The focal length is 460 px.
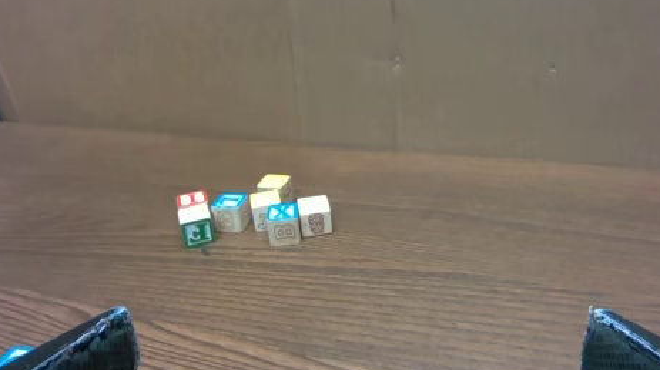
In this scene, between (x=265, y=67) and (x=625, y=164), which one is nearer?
(x=625, y=164)

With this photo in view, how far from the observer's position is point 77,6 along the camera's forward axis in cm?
77.3

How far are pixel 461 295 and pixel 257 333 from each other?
0.540 ft

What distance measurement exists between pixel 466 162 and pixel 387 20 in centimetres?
21.2

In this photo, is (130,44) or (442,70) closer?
(442,70)

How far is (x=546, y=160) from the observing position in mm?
584

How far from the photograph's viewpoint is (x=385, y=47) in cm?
59.9

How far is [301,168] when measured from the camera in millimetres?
625

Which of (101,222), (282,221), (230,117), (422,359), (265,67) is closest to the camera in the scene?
(422,359)

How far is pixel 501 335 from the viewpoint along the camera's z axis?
0.34 meters

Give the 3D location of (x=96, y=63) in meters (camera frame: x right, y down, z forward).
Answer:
(-0.403, -0.212, 0.812)

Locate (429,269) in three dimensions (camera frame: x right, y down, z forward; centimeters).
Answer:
(8.9, 7.5, 41.0)

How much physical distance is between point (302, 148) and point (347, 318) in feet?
1.19

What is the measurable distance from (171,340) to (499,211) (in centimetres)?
33.7

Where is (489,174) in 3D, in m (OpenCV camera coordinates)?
(0.198, -0.013, 0.561)

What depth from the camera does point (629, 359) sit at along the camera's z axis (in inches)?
3.04

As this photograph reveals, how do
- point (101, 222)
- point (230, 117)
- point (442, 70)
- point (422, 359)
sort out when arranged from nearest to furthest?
point (422, 359) < point (101, 222) < point (442, 70) < point (230, 117)

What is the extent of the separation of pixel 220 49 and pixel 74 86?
34.2 centimetres

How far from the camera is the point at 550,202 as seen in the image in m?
0.49

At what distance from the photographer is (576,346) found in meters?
0.32

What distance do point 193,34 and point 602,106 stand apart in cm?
57.7

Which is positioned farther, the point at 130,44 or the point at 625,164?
the point at 130,44

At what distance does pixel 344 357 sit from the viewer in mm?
332
